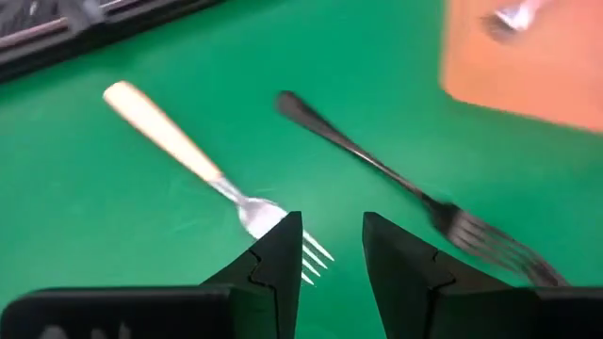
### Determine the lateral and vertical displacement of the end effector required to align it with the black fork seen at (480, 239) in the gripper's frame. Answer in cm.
Right 11.3 cm, then down 6.1 cm

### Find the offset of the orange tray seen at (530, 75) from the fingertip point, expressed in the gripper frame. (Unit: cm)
Right 18.6 cm, then up 4.5 cm, then forward 18.0 cm

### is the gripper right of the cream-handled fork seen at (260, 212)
Yep

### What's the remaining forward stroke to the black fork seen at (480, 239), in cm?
8.7 cm

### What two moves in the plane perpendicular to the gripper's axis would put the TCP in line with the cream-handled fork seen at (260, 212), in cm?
Left 4.1 cm, then down 4.2 cm

